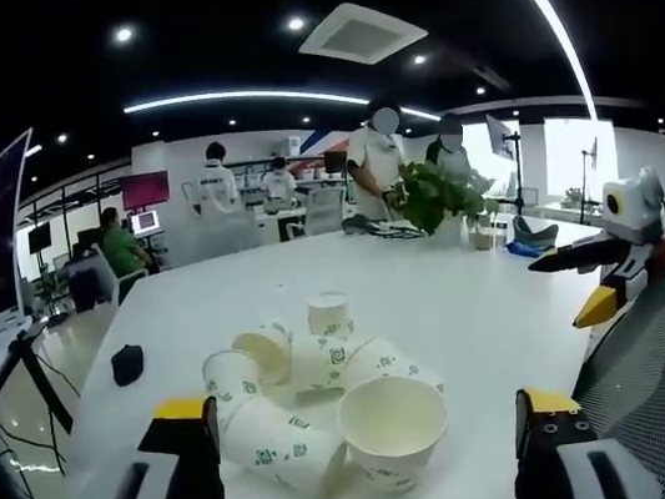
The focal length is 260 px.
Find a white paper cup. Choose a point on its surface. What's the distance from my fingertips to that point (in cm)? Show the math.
Where the fingertips would meet: pixel (359, 376), depth ≈ 12.4 cm
White paper cup: pixel (327, 317), depth ≈ 31.0 cm
Forward = object depth − fingertip depth = 31.0 − 12.4 = 18.6 cm
Right of the fingertips ≈ -4.2 cm
Down from the fingertips ≈ 0.1 cm
Straight-line distance = √(forward² + right² + down²) = √(18.6² + (-4.2)² + 0.1²) = 19.1 cm
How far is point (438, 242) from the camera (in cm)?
96.9
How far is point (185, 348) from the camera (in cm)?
36.4
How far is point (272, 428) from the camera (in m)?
0.16
